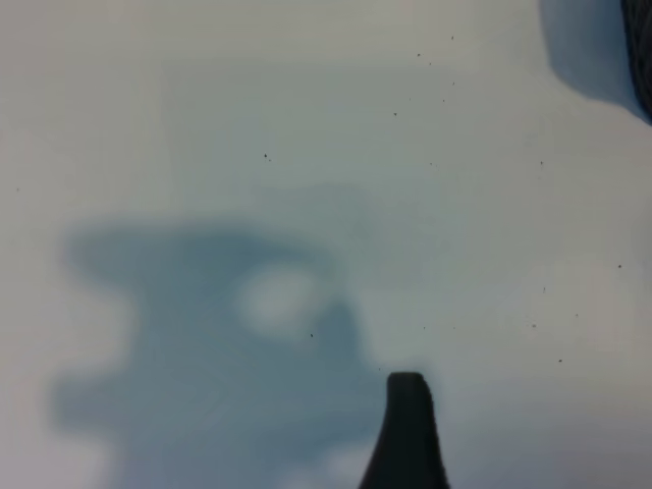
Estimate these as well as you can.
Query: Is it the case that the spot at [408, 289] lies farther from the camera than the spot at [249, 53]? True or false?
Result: False.
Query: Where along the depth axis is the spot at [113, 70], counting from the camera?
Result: About 35.1 cm.
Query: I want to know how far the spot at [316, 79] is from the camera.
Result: About 36.1 cm.
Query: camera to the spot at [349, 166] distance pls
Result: About 34.0 cm.
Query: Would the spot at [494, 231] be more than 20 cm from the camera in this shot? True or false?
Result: True.
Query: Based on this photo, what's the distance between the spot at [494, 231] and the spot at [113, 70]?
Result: About 26.9 cm.
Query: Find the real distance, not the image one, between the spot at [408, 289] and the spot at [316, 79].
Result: About 15.8 cm.
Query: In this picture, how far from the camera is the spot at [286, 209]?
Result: About 32.4 cm.
